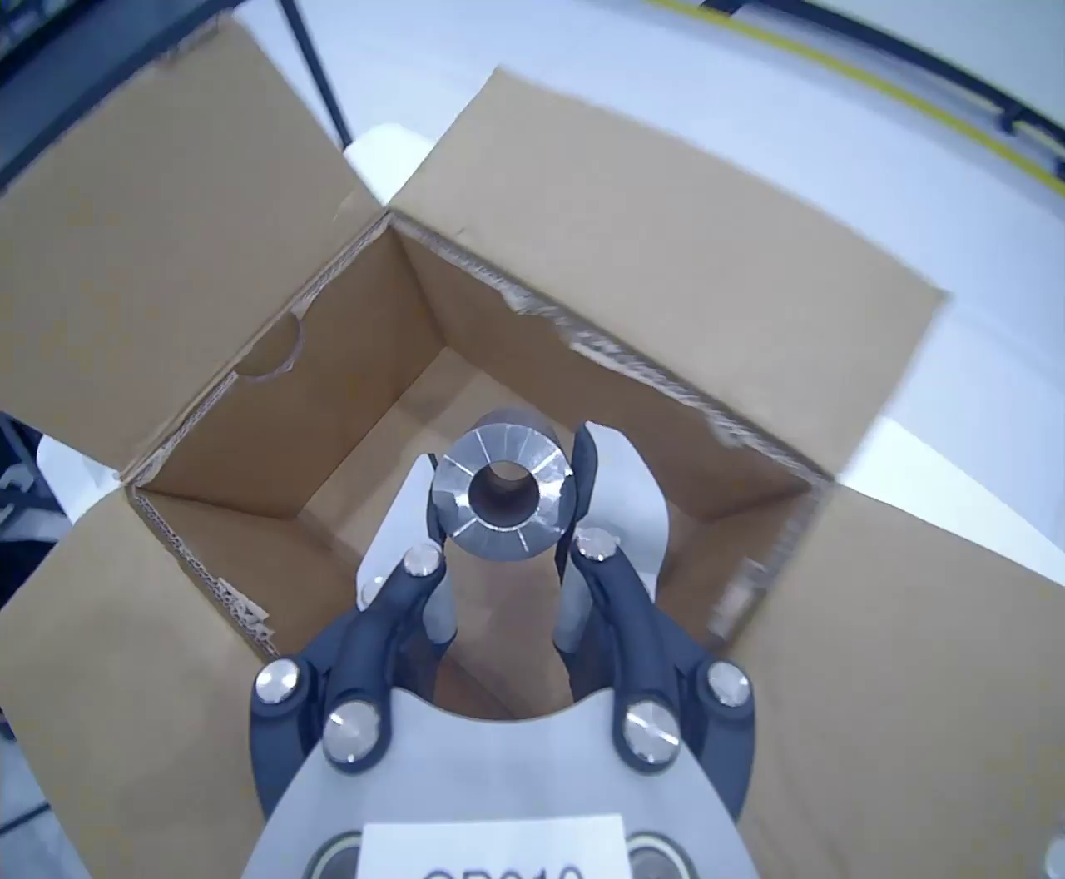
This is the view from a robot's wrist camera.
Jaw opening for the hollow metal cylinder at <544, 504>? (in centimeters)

3.6 centimeters.

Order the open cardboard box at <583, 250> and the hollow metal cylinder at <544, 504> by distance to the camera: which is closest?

The hollow metal cylinder.

